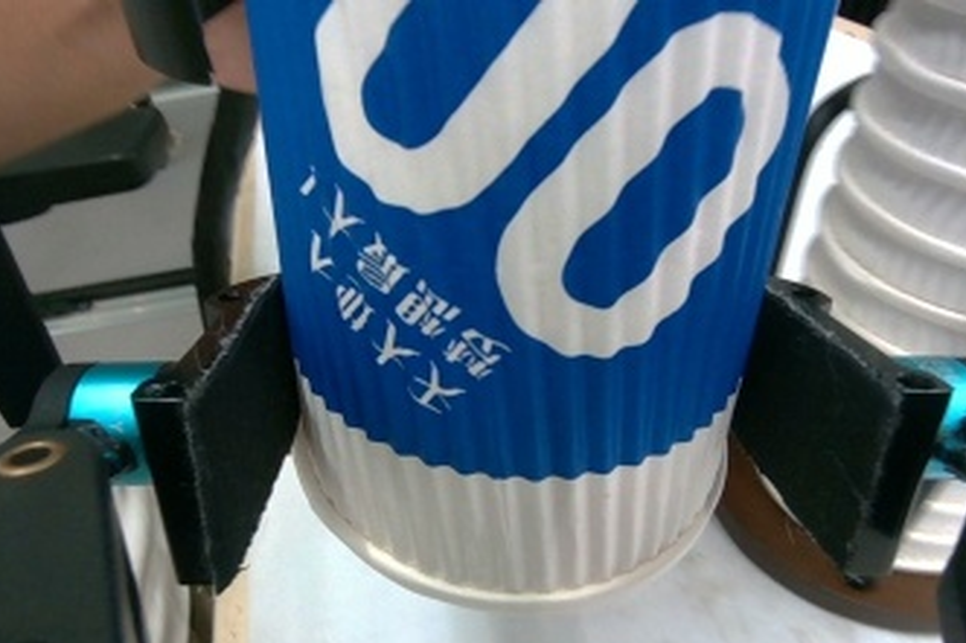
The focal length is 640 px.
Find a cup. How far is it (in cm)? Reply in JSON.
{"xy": [533, 152], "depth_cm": 6.5}
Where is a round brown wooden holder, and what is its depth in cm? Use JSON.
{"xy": [888, 603], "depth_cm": 18.0}
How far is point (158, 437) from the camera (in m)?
0.070
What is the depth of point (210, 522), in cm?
7.6
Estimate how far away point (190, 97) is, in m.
2.494
